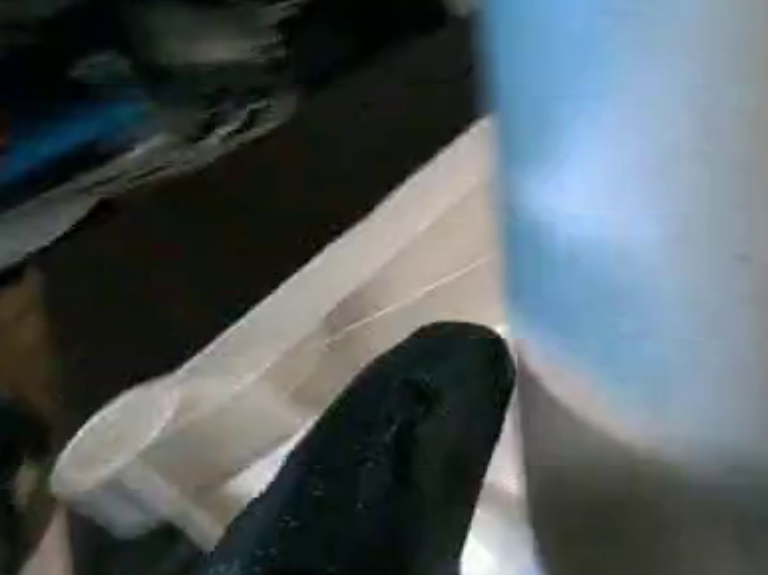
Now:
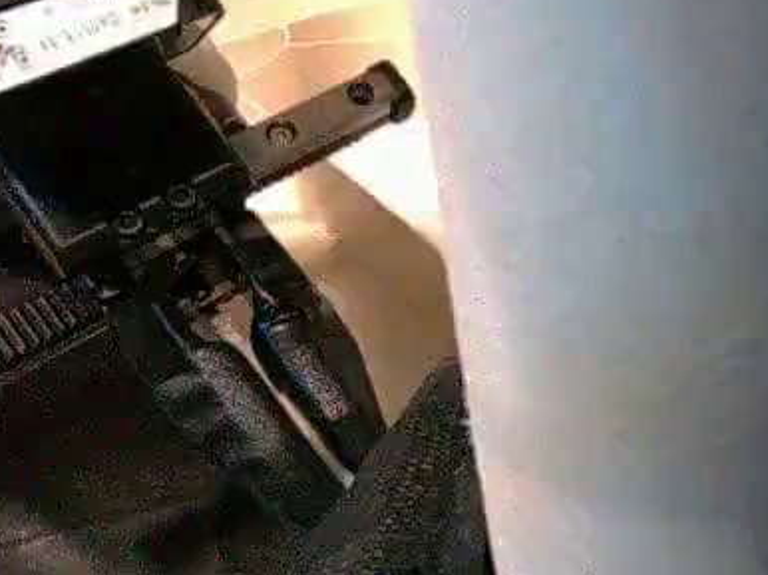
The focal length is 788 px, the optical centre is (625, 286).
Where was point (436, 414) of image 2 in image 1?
on the gripper
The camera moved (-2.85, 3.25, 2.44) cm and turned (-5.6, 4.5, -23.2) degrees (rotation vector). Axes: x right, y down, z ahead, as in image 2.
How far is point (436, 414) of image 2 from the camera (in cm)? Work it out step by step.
Match in image 1: it moves with the camera, so can't triangulate
Depth by eye ~ 8.7 cm
